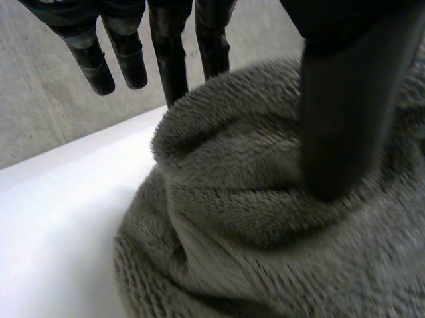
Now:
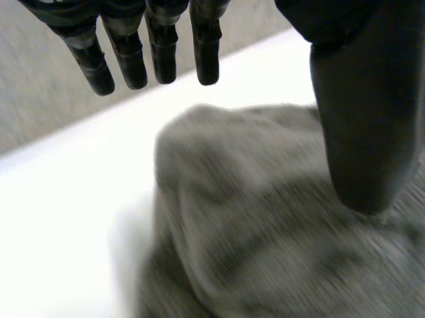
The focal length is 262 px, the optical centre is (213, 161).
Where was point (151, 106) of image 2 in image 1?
[61, 164]
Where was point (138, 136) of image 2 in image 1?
[28, 213]
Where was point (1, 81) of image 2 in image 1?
out of view
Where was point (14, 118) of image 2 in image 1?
out of view
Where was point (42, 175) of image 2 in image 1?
out of view
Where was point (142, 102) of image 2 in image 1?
[50, 159]
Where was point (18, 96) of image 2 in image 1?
out of view
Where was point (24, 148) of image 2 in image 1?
out of view
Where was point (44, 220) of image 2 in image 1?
out of view
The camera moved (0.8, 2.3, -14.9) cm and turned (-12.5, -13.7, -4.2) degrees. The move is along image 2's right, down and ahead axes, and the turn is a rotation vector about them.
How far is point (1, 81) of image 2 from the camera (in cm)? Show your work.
Same point in image 1: out of view, so can't triangulate
Estimated depth ≈ 54.9 cm
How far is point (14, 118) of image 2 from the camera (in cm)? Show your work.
Same point in image 1: out of view, so can't triangulate
Estimated depth ≈ 58.3 cm
